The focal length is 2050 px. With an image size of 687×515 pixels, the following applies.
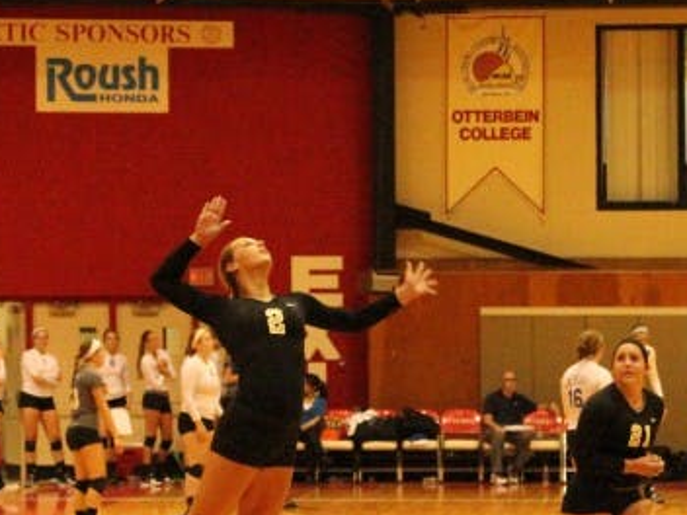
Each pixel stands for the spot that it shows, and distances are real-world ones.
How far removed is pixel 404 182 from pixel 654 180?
349 cm

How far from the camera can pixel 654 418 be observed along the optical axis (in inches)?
441

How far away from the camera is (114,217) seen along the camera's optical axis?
28448mm

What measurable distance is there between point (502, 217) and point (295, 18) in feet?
13.2

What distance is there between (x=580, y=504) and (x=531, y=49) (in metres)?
18.0

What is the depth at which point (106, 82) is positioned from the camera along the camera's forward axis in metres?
28.5

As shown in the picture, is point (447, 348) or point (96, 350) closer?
point (96, 350)

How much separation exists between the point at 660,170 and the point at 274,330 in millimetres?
19446

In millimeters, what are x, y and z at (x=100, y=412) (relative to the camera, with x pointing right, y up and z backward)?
(-2282, -1456, -19267)

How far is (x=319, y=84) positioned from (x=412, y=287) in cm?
1857

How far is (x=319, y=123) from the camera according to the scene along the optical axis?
2856 centimetres

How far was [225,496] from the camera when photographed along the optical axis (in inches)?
384

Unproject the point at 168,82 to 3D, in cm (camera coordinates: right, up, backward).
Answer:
(-244, 245, -2860)

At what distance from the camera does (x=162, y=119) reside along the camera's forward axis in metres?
28.6

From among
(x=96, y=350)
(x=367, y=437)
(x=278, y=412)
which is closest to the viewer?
(x=278, y=412)

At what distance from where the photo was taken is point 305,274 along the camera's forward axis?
2855cm

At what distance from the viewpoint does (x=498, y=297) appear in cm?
2762

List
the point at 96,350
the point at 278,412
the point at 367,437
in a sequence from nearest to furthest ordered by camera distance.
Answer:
1. the point at 278,412
2. the point at 96,350
3. the point at 367,437

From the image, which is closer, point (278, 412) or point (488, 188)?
point (278, 412)

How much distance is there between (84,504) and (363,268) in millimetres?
10407

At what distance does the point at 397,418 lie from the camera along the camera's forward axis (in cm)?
2696

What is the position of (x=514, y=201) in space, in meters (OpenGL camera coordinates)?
(2.39, 0.78, -28.60)
